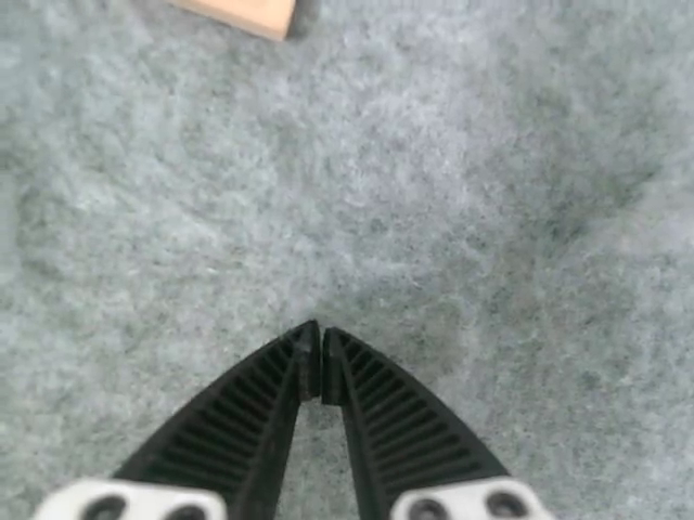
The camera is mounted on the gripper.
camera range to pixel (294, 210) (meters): 0.131
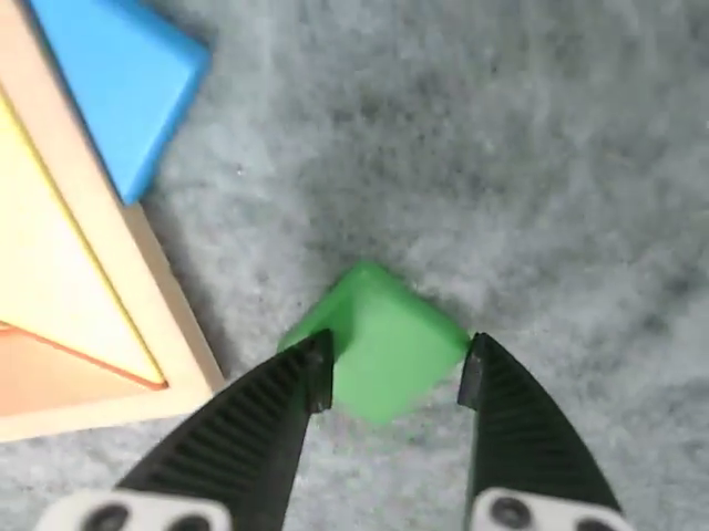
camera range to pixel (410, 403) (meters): 0.137
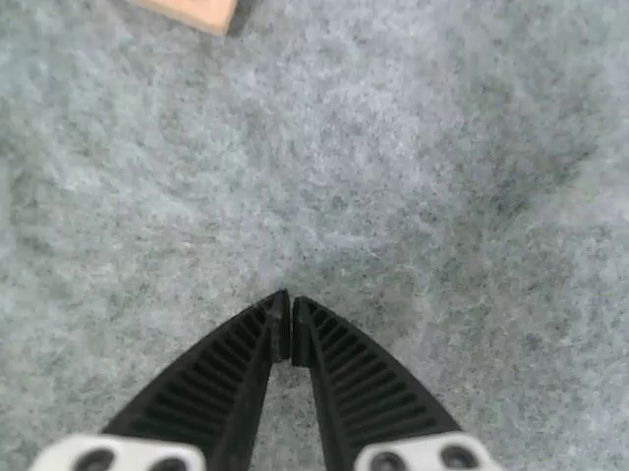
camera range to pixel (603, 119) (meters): 0.138
